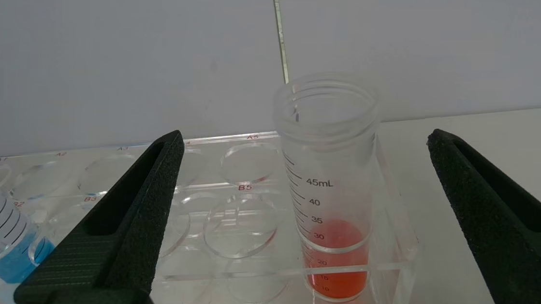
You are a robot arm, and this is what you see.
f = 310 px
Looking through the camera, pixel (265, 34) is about 9.4 inches away.
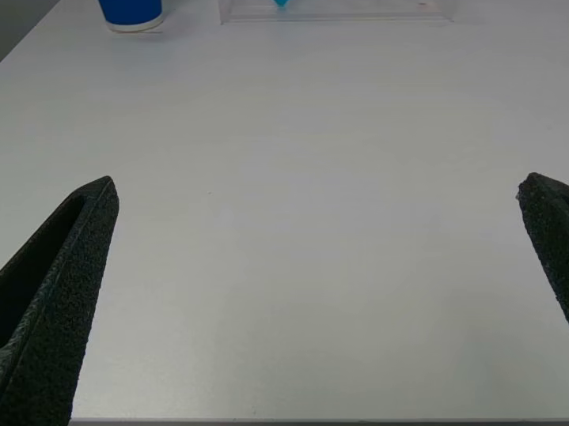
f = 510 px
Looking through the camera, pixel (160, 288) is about 10.4 inches away.
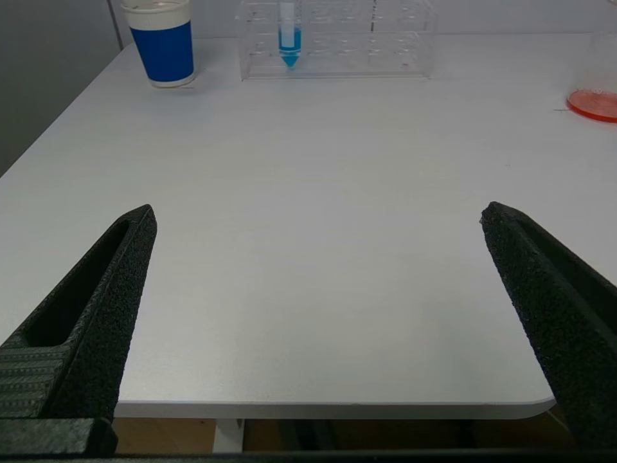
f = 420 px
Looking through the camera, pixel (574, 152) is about 15.0 inches away.
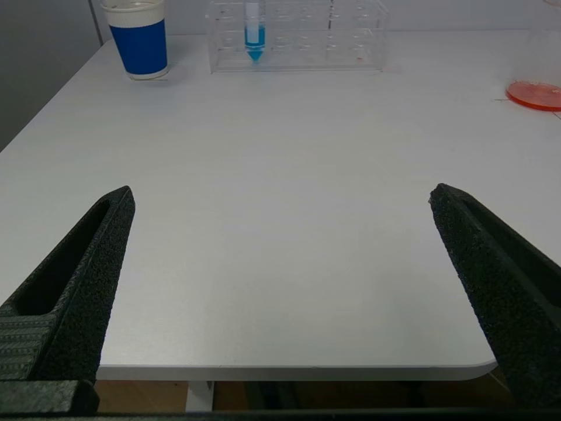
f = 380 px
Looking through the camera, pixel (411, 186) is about 13.0 inches away.
